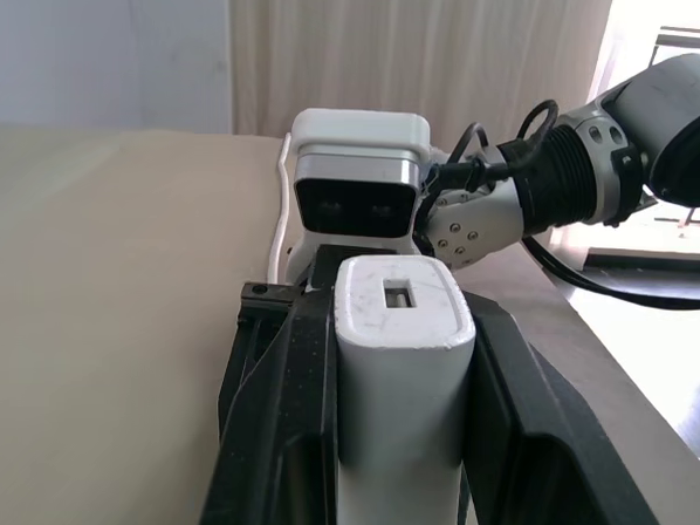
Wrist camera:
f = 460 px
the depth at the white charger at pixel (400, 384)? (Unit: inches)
Approx. 2.7 in
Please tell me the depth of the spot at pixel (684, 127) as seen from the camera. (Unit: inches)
Approx. 9.1 in
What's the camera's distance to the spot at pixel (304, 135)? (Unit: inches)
Approx. 5.9 in
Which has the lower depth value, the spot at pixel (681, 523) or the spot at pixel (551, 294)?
The spot at pixel (681, 523)
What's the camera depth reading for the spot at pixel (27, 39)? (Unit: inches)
Approx. 35.1 in
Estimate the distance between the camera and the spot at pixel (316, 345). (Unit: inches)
Approx. 2.9 in
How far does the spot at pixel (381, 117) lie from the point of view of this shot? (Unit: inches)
Approx. 6.0 in
